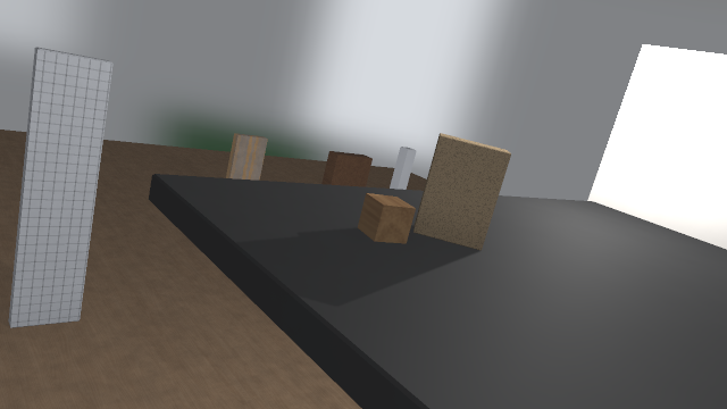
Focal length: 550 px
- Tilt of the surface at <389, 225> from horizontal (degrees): 90
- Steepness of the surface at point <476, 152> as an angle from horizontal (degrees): 89
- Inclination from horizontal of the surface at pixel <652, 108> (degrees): 90
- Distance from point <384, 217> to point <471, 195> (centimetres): 10.7
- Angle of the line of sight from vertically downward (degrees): 76
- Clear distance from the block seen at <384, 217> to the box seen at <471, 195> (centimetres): 3.1
